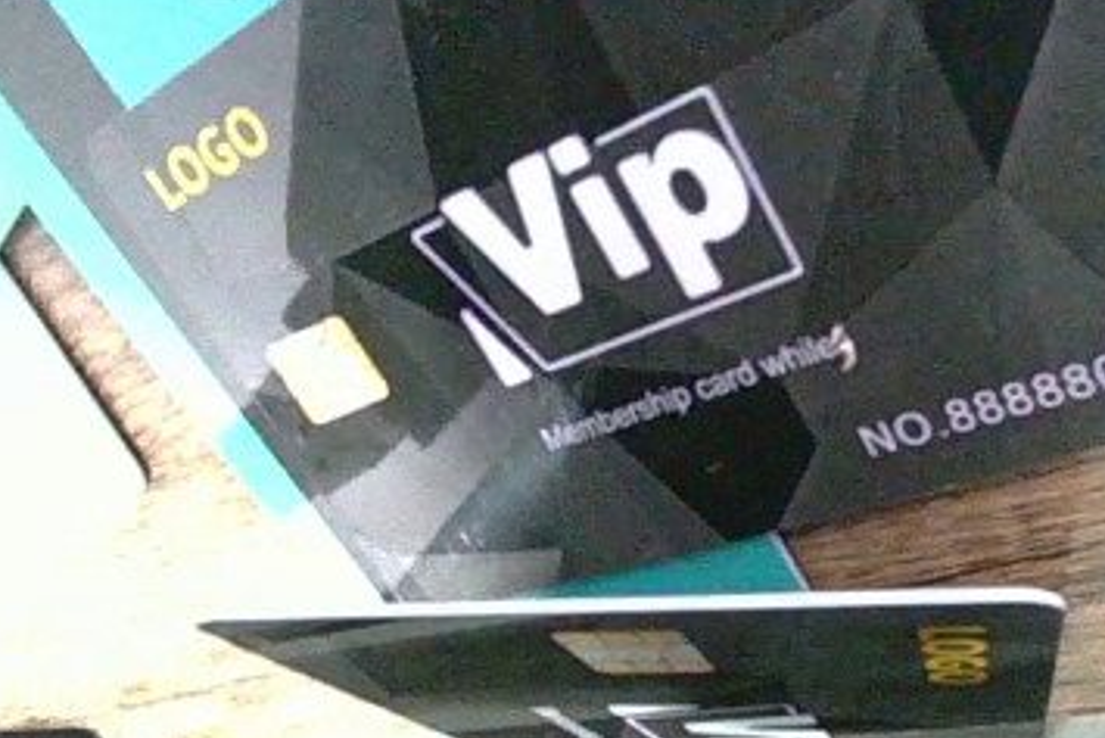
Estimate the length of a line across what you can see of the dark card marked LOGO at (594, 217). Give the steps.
Physical span ≈ 1.6 cm
Edge pixels: (562, 138), (642, 337)
Span in the image = √((642 - 562)² + (337 - 138)²) = 214 px
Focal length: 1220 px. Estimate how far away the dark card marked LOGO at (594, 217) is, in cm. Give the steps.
Distance = focal length · physical span / span in the image = 1220 · 1.6 / 214 = 9.1 cm
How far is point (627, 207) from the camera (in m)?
0.090
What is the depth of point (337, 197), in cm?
9.9
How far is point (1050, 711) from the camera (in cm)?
10.2
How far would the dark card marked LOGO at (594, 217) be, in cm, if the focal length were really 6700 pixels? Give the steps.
Distance = focal length · physical span / span in the image = 6700 · 1.6 / 214 = 50.1 cm
